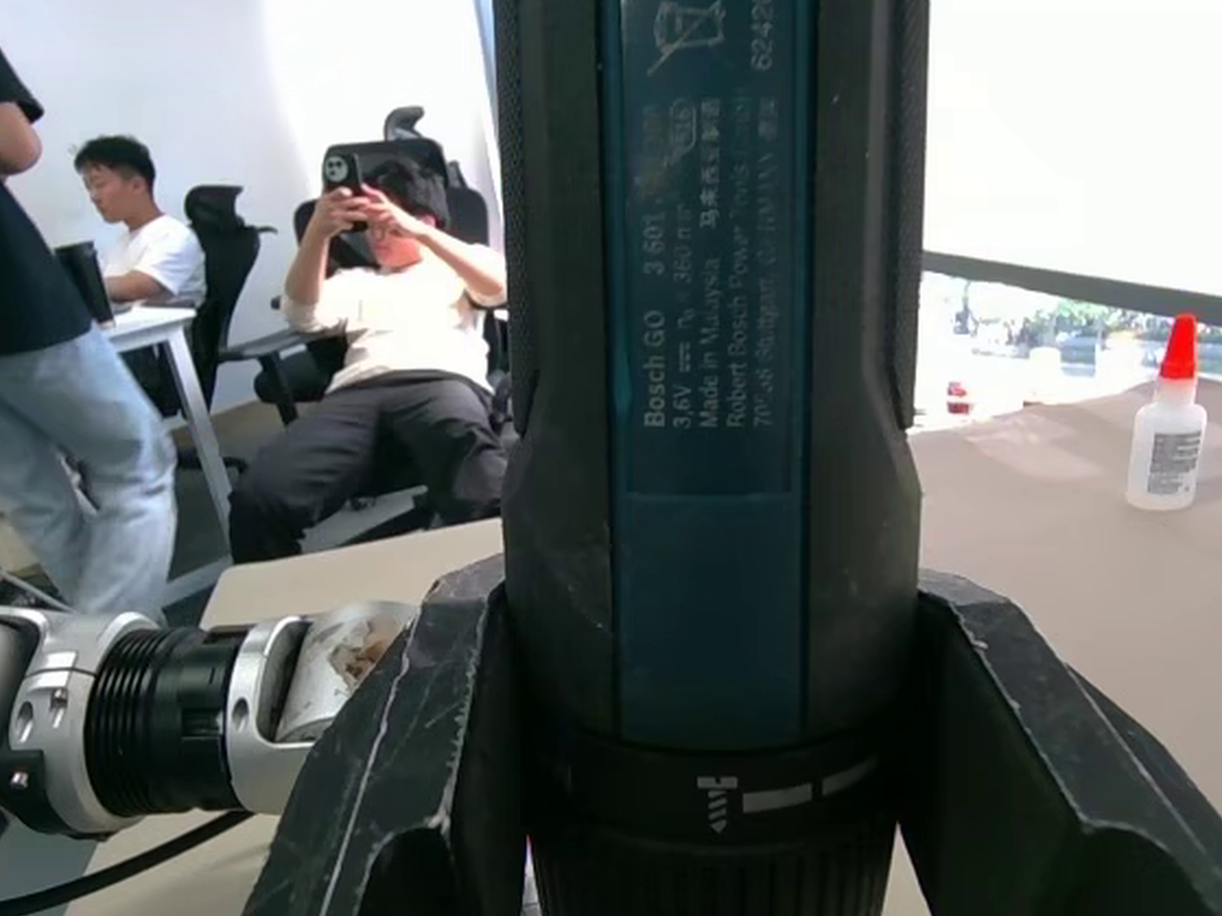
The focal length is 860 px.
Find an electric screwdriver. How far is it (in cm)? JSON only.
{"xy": [713, 497], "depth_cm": 6.5}
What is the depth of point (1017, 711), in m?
0.062
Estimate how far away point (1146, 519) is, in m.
0.527
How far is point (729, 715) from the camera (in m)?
0.069
